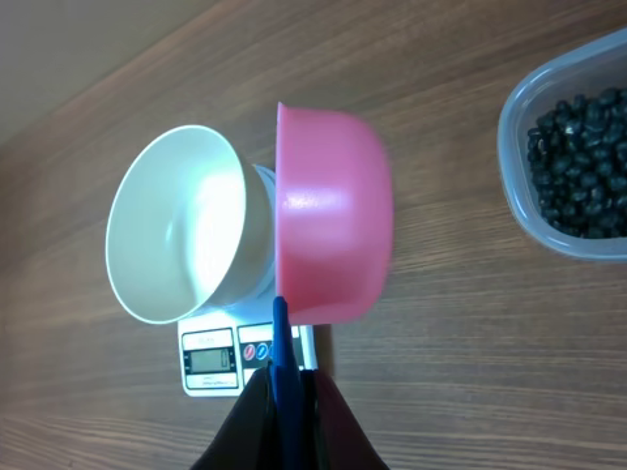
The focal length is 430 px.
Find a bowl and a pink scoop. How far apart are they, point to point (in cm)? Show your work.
Bowl: at (606, 64), depth ≈ 23.1 cm
Pink scoop: at (333, 217), depth ≈ 11.0 cm
Difference in the image plane ≈ 18.5 cm
Depth difference = 23.1 − 11.0 = 12.1 cm
Total distance = √(difference in the image plane² + depth difference²) = √(18.5² + 12.1²) = 22.1 cm
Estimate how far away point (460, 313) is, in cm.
30.8
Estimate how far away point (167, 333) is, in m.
0.474
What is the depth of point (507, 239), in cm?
30.1
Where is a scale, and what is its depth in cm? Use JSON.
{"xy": [224, 334], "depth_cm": 39.7}
